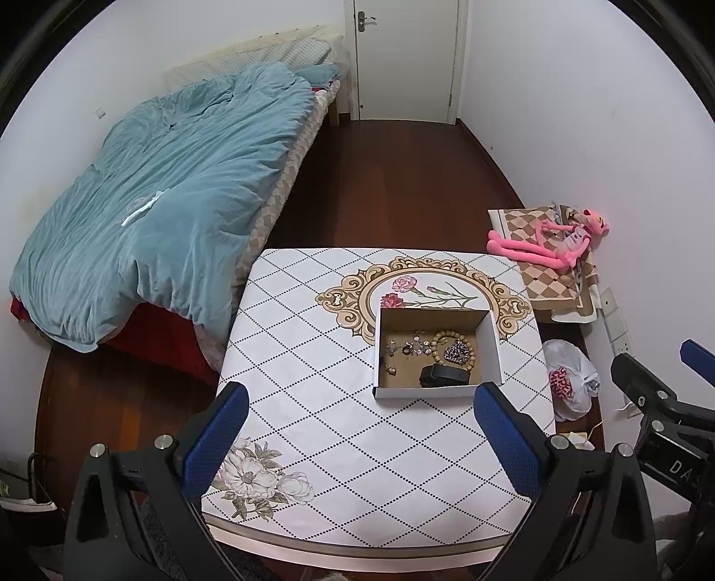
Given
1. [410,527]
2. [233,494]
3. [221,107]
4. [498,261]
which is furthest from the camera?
[221,107]

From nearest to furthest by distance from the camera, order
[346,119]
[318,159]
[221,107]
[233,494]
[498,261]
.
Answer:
1. [233,494]
2. [498,261]
3. [221,107]
4. [318,159]
5. [346,119]

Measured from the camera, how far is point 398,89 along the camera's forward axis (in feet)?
5.734

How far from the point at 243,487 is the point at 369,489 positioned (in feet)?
0.620

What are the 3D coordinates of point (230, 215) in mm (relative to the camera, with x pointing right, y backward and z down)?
(-259, -489, -178)

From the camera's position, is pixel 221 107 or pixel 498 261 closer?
pixel 498 261

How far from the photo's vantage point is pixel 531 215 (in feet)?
2.976

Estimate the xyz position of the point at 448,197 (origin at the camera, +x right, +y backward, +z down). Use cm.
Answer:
(48.9, -136.8, -58.0)

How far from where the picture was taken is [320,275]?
20.68 inches

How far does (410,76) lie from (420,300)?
2.186 m

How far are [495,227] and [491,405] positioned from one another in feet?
3.382

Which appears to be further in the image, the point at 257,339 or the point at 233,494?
the point at 257,339

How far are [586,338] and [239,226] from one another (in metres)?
1.184

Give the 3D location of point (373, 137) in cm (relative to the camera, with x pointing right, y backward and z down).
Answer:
(10.8, -180.2, -125.7)

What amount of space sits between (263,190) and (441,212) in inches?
38.21

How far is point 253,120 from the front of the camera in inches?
28.68

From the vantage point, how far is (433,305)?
48.1 cm

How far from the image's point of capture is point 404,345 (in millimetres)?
440

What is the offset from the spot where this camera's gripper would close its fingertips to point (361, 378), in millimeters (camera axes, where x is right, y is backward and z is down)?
(3, -284, 82)

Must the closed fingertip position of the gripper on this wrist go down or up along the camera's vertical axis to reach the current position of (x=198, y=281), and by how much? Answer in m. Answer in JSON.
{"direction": "up", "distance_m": 0.072}

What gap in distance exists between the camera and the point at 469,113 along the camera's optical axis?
169.0 centimetres

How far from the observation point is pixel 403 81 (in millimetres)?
1676

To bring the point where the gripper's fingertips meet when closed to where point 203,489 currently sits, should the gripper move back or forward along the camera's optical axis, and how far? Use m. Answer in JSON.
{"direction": "back", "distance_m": 0.067}

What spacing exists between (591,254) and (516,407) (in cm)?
77.2

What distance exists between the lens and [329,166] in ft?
5.123

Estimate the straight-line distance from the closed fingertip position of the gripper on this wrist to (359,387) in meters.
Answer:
0.292
